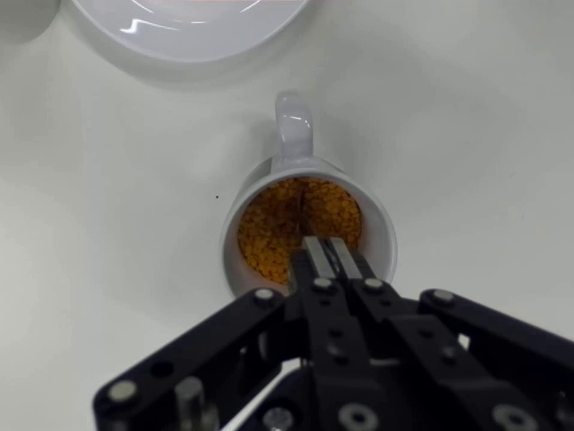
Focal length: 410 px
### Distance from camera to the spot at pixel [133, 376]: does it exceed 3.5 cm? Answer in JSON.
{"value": true}

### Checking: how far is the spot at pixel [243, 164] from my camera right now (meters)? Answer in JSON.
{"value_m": 0.298}

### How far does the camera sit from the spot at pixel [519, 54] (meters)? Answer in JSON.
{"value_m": 0.289}

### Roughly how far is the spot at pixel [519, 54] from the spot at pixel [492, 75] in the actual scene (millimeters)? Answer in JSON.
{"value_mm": 20}

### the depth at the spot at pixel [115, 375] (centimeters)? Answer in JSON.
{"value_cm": 33.5}

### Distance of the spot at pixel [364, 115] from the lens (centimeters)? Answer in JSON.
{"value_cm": 29.3}

